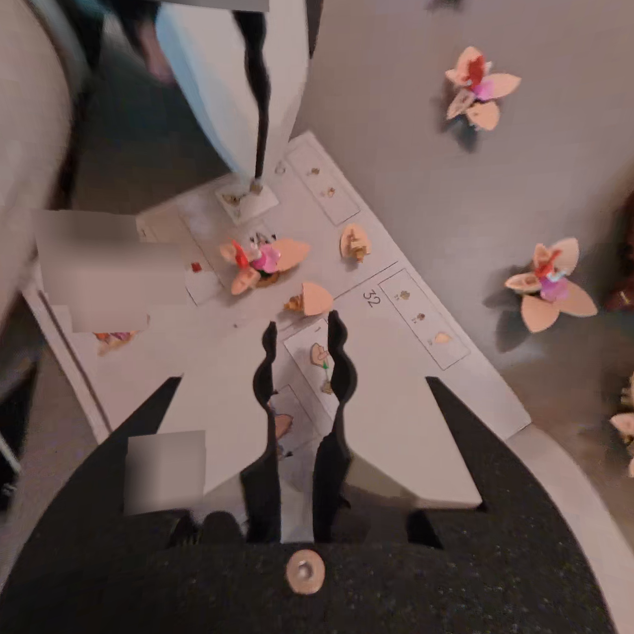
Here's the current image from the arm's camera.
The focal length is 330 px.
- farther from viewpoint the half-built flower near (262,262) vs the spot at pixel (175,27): half-built flower near (262,262)
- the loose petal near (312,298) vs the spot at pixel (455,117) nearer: loose petal near (312,298)
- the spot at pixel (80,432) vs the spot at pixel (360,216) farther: spot at pixel (360,216)
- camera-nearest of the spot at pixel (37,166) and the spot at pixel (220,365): spot at pixel (220,365)
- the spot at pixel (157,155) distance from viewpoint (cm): 19.9
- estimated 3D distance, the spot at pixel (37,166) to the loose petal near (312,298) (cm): 15.6
